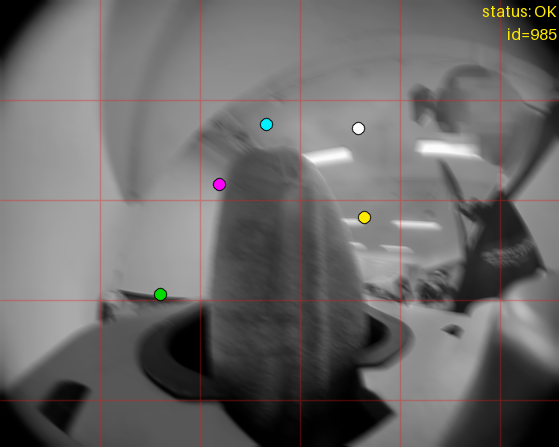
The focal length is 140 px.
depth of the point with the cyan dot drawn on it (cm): 223
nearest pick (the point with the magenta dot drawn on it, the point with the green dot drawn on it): point with the green dot drawn on it
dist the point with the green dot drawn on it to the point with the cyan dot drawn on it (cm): 370
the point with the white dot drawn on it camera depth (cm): 194
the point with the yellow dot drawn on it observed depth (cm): 486
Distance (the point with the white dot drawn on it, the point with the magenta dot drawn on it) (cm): 303
